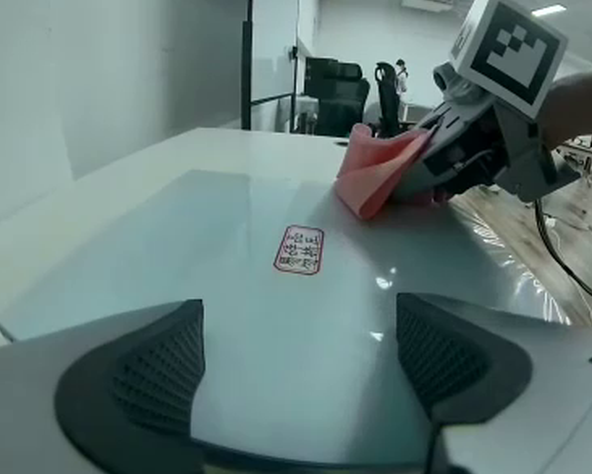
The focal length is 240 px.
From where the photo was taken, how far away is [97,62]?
1.427 feet

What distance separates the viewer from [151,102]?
2.276 feet

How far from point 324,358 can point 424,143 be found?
0.559 ft

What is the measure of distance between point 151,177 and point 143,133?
0.47 metres

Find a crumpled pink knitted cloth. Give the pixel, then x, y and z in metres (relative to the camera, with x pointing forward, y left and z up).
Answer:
[377, 169], at (0.186, -0.067, 0.054)

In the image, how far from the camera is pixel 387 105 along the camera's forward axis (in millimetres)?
1849

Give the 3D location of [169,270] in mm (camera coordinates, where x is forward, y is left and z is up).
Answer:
(139, 75, -22)

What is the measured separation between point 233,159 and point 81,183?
0.30m

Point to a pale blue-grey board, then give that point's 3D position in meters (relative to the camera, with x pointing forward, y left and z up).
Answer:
(251, 262), at (0.154, 0.028, -0.017)

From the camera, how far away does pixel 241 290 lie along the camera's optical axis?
135 mm

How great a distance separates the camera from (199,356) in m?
0.10

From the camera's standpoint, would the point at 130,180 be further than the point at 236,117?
No

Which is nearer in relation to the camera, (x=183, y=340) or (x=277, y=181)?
(x=183, y=340)

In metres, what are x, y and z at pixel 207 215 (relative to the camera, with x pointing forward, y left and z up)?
(0.195, 0.073, 0.016)

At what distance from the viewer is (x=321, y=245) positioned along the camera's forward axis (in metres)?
0.18

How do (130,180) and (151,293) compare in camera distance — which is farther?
(130,180)

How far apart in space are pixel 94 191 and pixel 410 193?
45.6cm

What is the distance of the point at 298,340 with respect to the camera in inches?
4.45

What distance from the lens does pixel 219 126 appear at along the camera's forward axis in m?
1.26

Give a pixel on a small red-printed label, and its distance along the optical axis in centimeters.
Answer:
(298,249), 16.9 centimeters
